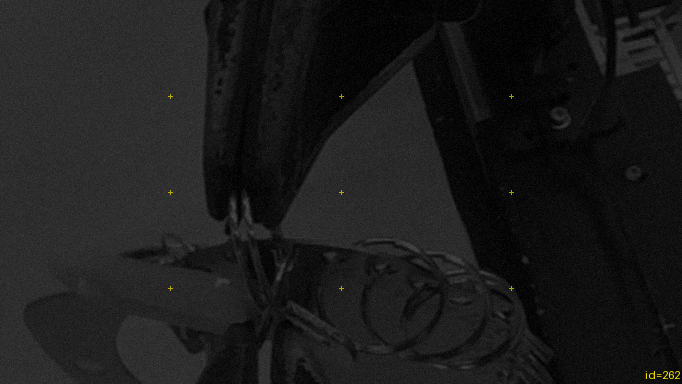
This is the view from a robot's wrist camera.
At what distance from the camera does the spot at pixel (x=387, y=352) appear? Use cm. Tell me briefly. I'd say 14.4 centimetres.
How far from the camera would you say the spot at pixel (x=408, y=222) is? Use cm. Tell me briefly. About 51.4 centimetres.
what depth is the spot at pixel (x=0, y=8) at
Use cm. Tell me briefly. Approximately 65.8 centimetres.
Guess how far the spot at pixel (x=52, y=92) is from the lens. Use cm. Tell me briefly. I'd say 60.7 centimetres.
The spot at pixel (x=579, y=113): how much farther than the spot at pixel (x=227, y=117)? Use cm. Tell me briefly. About 38.8 centimetres further away.
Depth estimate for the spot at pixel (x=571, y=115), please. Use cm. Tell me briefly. Roughly 51.6 centimetres from the viewpoint.
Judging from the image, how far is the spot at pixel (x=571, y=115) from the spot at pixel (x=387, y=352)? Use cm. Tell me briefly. The distance is about 40.1 centimetres.
